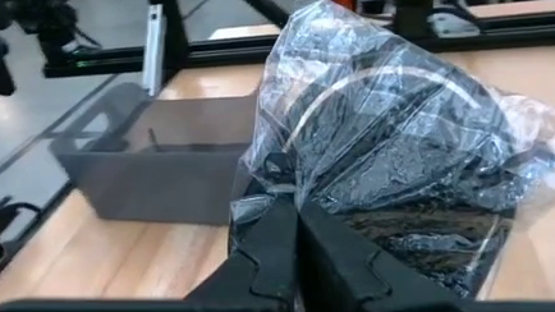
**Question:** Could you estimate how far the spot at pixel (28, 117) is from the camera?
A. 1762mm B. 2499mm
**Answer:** B

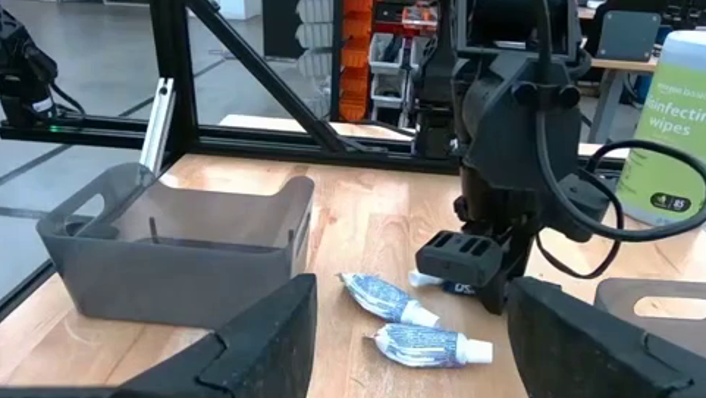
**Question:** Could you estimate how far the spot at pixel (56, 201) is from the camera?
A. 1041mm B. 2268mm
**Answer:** B

